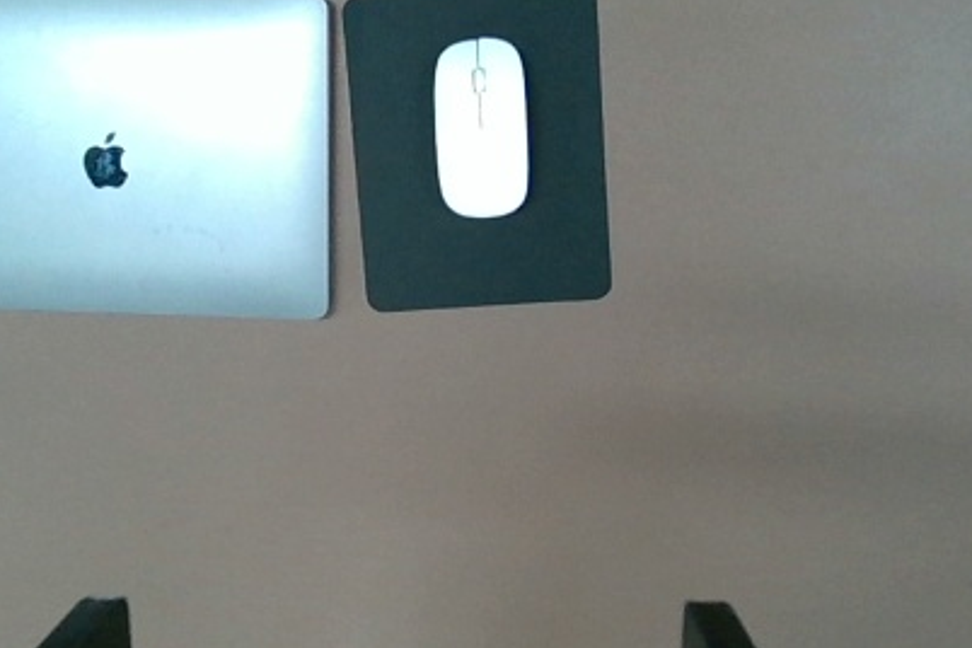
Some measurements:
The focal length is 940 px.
Would the white mouse overhang the gripper more than the silver laptop does?
no

Is it false that the silver laptop is smaller than the white mouse in real life?
yes

Sharing only one half of the picture, left or right, which half would mostly show the silver laptop?
left

Suppose the camera faces due south. Is the silver laptop on the west or east side of the white mouse?
east

